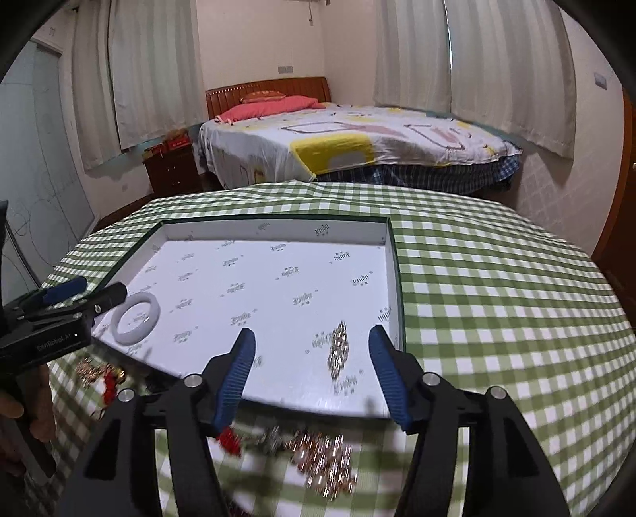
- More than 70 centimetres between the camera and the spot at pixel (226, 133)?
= Yep.
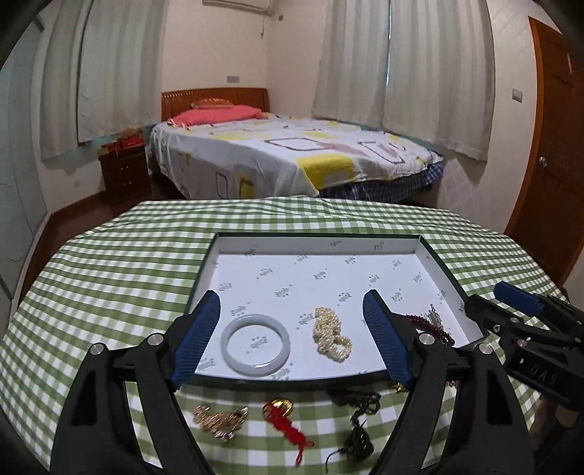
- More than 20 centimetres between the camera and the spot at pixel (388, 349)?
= Nope.
